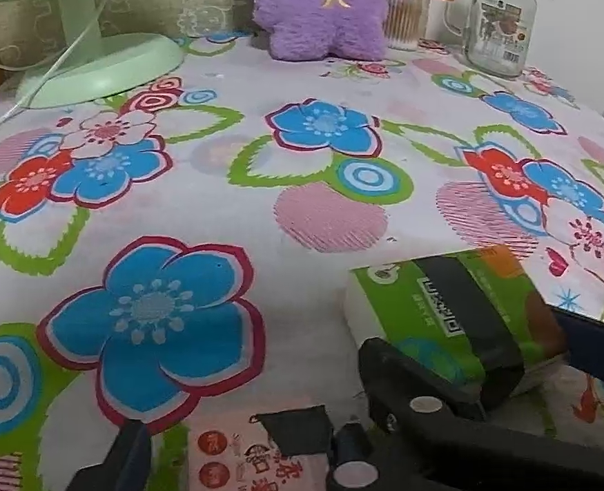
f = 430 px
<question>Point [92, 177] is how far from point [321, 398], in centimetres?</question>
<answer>about 18.1 centimetres</answer>
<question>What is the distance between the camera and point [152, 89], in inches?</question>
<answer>about 12.9 inches</answer>
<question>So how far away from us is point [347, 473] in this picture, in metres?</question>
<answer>about 0.063 metres</answer>
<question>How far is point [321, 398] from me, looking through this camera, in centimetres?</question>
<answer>about 13.2 centimetres</answer>
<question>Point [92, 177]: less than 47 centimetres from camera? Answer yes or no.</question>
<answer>yes</answer>
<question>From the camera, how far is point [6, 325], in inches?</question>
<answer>about 5.6 inches</answer>
